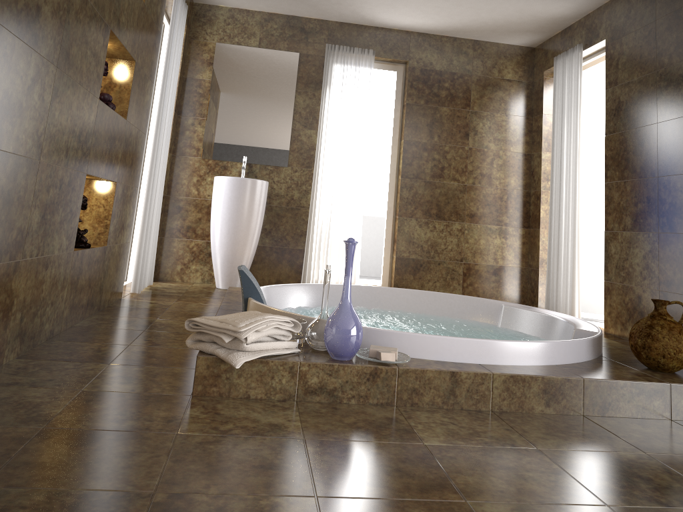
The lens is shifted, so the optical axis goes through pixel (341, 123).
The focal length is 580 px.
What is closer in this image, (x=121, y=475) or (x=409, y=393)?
(x=121, y=475)

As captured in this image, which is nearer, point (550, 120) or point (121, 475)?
point (121, 475)

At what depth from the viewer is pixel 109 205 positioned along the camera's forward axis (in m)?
3.24

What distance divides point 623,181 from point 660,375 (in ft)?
6.99

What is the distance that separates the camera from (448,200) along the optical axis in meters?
5.36

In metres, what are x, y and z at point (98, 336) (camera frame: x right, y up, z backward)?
(-1.08, -0.95, -2.57)

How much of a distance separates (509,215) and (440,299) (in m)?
1.94

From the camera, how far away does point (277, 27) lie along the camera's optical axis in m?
5.40

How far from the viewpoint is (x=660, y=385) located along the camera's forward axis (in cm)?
206

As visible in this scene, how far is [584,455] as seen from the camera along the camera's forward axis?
161cm

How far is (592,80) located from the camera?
536 cm

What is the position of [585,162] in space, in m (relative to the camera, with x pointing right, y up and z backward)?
(2.22, -0.35, -5.24)

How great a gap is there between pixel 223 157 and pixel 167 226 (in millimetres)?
755

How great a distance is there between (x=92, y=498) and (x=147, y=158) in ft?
12.7

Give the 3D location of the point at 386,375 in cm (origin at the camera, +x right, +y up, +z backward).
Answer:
(15, -85, -193)

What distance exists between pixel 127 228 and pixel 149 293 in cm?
65

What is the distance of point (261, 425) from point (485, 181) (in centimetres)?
414

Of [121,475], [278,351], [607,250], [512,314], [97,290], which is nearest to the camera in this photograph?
[121,475]

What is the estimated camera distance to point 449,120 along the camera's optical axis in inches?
216

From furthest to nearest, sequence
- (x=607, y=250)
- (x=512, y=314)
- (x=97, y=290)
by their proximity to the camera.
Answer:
(x=607, y=250) > (x=512, y=314) > (x=97, y=290)

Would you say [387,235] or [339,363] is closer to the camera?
[339,363]

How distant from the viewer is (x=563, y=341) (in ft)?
7.38

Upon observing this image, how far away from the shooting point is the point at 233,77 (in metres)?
5.26
